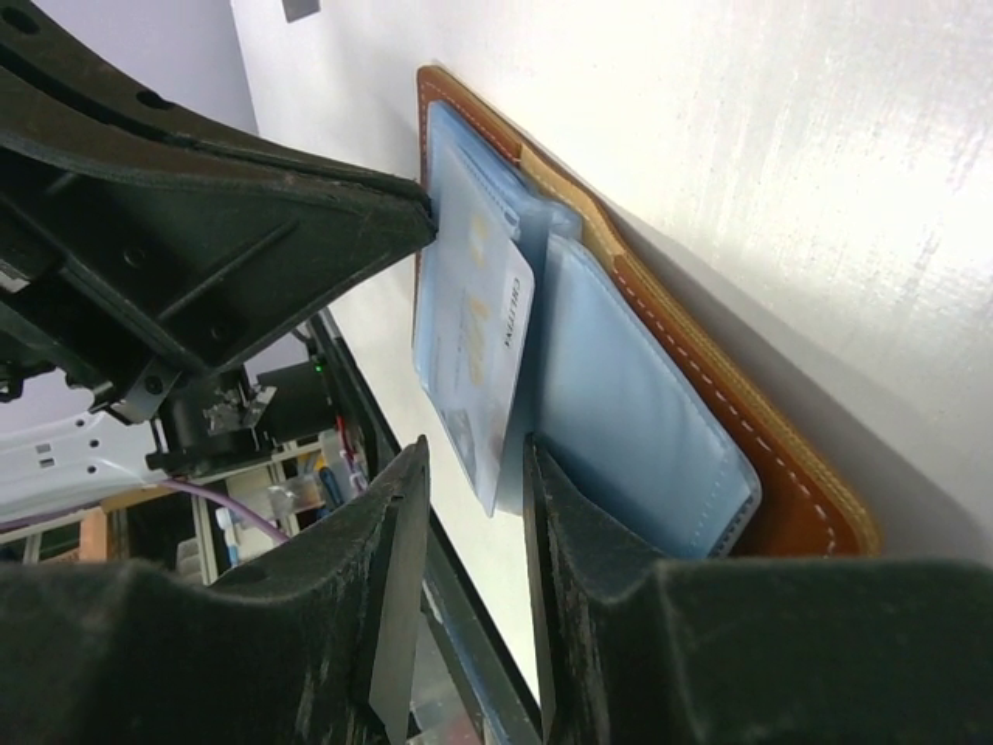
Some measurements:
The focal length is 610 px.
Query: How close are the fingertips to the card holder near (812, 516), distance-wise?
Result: Looks like 8 cm.
